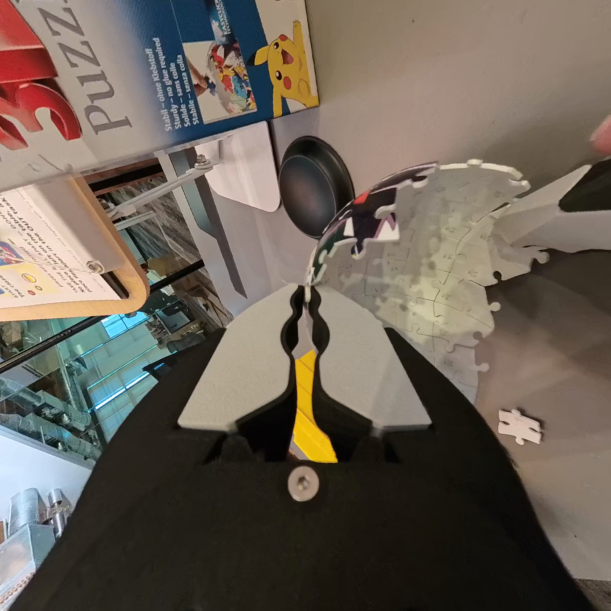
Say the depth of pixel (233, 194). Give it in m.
0.337
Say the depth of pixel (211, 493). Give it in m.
0.047
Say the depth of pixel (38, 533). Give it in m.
2.595
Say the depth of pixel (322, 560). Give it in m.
0.040
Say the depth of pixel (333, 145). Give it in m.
0.193
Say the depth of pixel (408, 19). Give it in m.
0.125
